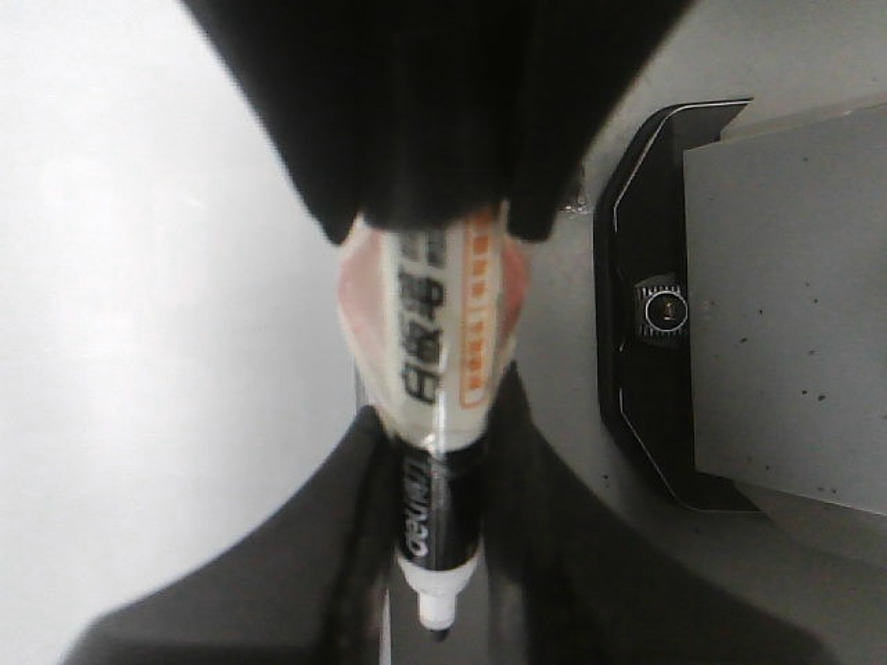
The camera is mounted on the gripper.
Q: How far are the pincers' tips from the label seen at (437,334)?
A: 3.9 centimetres from the fingertips.
